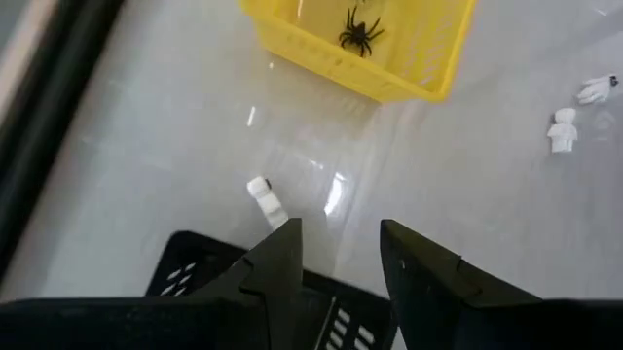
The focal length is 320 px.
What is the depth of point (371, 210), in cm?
21.0
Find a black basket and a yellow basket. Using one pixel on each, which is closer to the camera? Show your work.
Black basket: pixel (347, 321), depth ~ 17.7 cm
Yellow basket: pixel (304, 18), depth ~ 20.1 cm
Depths: 17.7 < 20.1
Answer: black basket
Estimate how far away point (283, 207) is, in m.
0.197
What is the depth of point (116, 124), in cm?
17.8
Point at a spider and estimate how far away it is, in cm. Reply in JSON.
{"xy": [355, 35], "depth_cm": 20.8}
